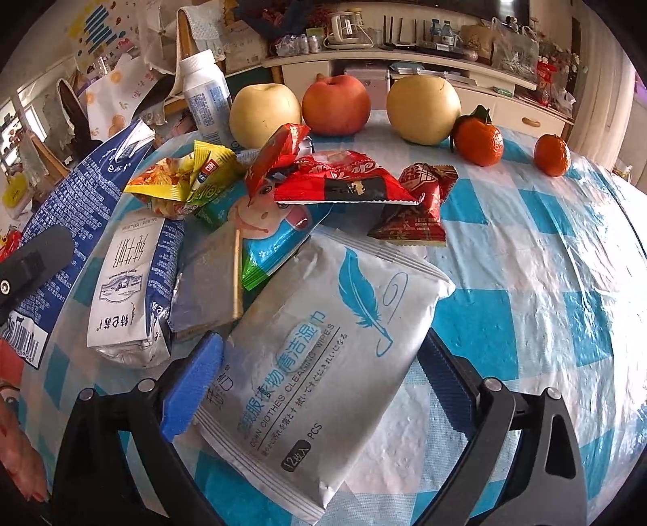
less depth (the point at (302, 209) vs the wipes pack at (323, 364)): The wipes pack at (323, 364).
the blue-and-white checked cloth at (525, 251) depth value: 14 centimetres.
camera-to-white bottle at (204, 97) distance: 20 centimetres.
